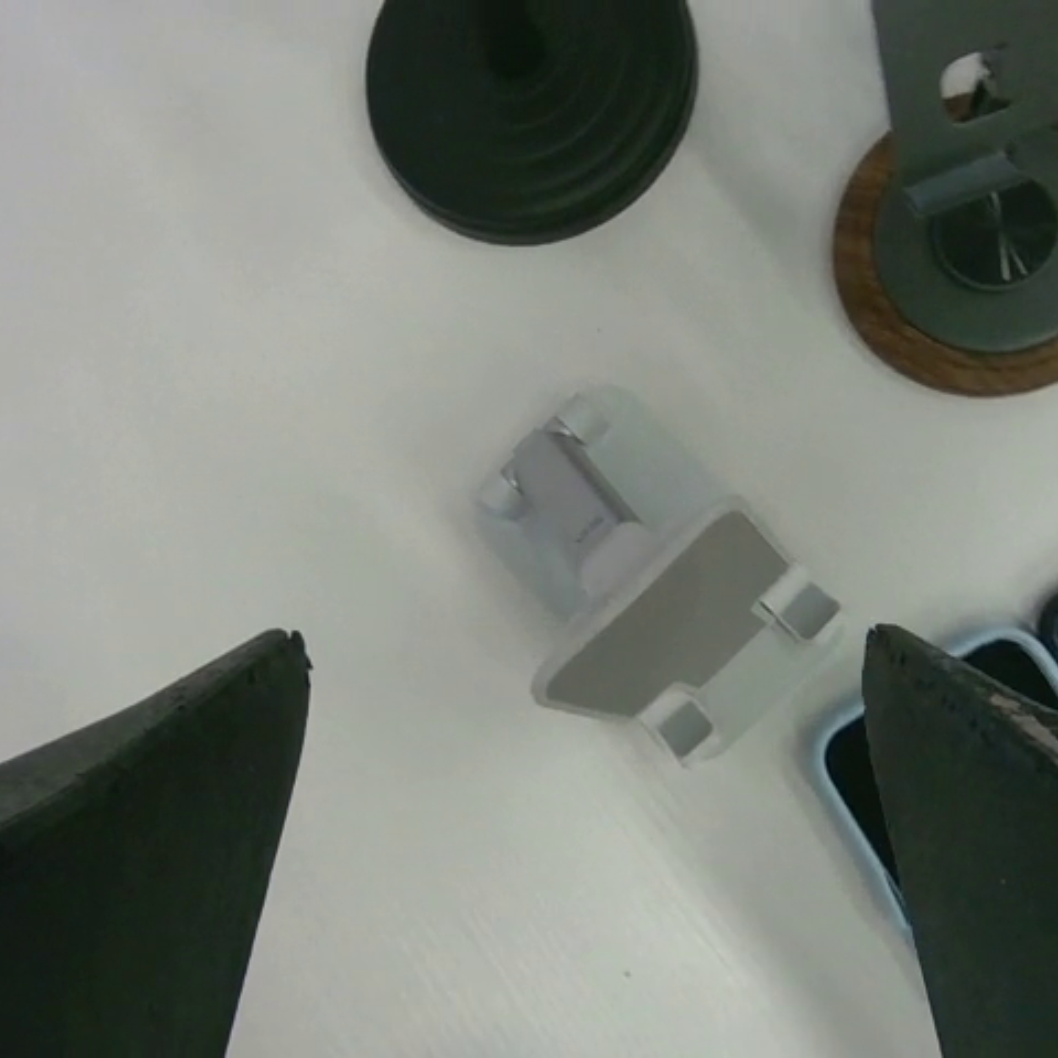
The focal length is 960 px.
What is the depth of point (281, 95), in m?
0.340
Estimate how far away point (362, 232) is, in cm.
33.0
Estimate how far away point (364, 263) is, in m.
0.330
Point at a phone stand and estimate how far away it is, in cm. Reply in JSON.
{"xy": [699, 638], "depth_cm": 25.0}
